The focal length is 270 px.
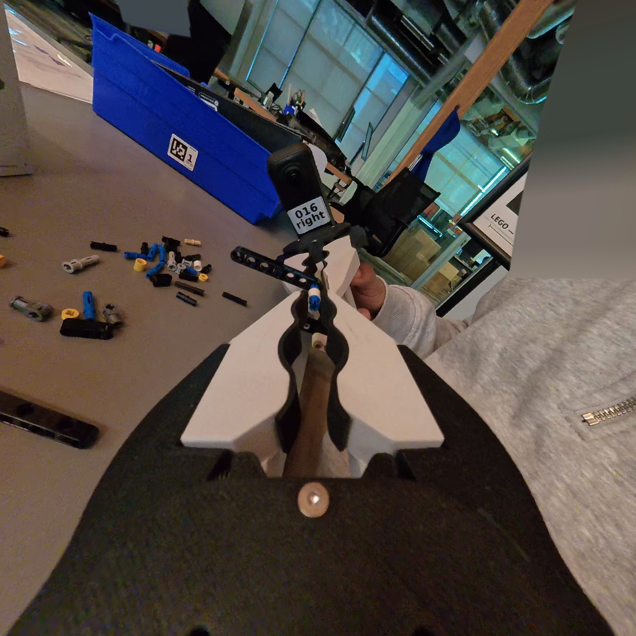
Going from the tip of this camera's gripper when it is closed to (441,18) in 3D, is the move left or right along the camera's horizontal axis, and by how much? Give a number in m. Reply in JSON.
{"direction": "right", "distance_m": 1.603}

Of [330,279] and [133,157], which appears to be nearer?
[330,279]

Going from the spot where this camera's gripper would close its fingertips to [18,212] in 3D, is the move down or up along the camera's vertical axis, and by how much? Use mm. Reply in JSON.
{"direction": "up", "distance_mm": 60}

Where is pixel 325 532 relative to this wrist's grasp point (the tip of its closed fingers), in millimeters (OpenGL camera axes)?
(1, -51, 107)

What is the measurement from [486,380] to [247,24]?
6.92 meters

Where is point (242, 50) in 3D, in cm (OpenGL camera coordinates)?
(-137.7, 486.5, -485.3)

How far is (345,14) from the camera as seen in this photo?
15.379 ft

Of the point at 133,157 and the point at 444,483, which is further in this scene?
the point at 133,157

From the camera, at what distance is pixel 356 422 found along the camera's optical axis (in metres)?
0.07

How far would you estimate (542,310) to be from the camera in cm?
22.1

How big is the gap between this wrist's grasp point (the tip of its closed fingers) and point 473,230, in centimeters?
65.1

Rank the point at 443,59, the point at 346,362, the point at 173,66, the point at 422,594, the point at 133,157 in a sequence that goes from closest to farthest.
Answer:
the point at 422,594, the point at 346,362, the point at 133,157, the point at 173,66, the point at 443,59

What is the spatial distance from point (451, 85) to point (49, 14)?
500.7 centimetres

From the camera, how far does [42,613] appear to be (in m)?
0.04

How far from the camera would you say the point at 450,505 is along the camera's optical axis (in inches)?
1.95

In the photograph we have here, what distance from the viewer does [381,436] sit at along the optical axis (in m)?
0.07

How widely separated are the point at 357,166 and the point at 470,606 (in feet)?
18.63

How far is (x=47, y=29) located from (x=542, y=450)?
173.81 inches

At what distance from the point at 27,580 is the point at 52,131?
394 mm

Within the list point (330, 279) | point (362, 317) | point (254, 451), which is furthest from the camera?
point (330, 279)

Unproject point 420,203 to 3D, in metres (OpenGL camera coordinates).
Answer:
(0.858, 0.952, -2.226)

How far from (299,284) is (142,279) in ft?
0.46

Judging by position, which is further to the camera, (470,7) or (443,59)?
(443,59)

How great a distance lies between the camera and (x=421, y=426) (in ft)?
0.22

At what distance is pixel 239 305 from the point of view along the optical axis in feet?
0.85

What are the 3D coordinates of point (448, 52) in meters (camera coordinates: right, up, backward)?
(1.906, 3.883, -3.902)

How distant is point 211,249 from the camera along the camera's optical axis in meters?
0.30
